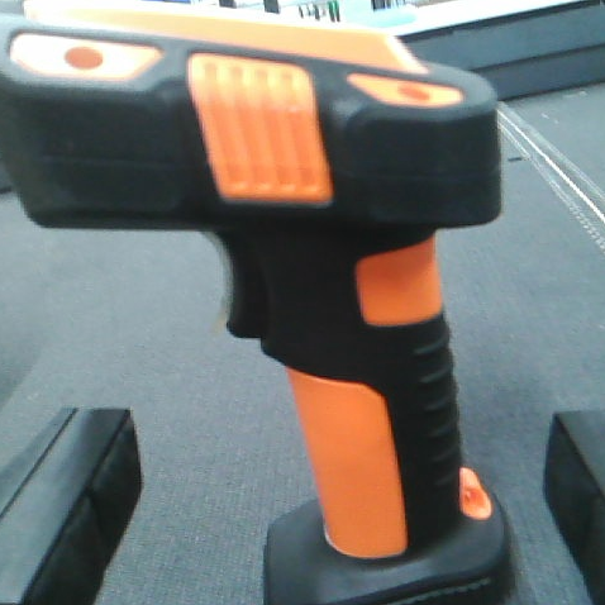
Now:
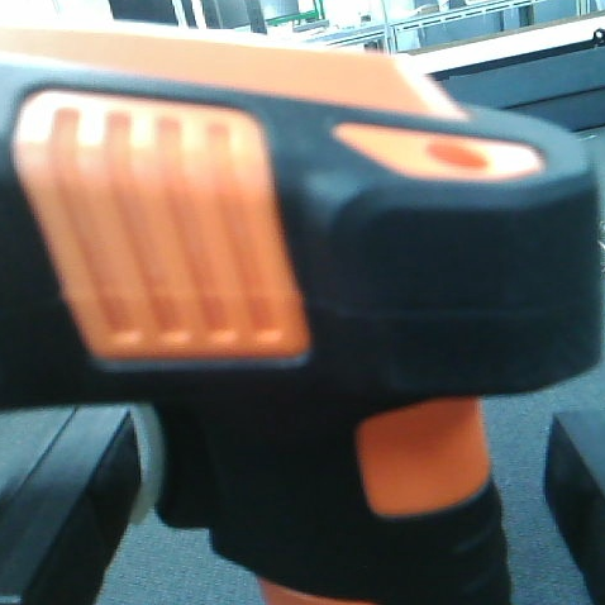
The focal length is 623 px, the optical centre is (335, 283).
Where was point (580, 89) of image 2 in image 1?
[572, 48]
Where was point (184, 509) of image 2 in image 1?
[245, 321]
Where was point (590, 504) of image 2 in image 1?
on the gripper
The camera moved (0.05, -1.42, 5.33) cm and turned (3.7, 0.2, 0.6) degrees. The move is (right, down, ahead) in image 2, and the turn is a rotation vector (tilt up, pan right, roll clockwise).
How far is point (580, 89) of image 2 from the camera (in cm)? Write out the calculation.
In image 1: (572, 48)
Lens distortion: small
With the camera's turn undone = (572, 48) rotated by (-3.7, -0.2, -0.6) degrees = (562, 91)
Parallax in x = 562 - 580 = -18 px
Pixels from centre = 562 - 335 = 227 px
Depth = (focal length * move right - pixels from centre * move ahead) / parallax = (623 * 0.05 - 227 * 5.33) / (-18) = (31.15 - 1209.91) / (-18) = -1178.76 / (-18) = 65.5 cm
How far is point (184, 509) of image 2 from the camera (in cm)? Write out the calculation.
In image 1: (245, 321)
Lens distortion: small
With the camera's turn undone = (245, 321) rotated by (-3.7, -0.2, -0.6) degrees = (243, 363)
Parallax in y = 363 - 509 = -146 px
Pixels from centre = 363 - 283 = 80 px
Depth = (focal length * move down - pixels from centre * move ahead) / parallax = (623 * (-1.42) - 80 * 5.33) / (-146) = (-884.66 - 426.4) / (-146) = -1311.06 / (-146) = 9.0 cm
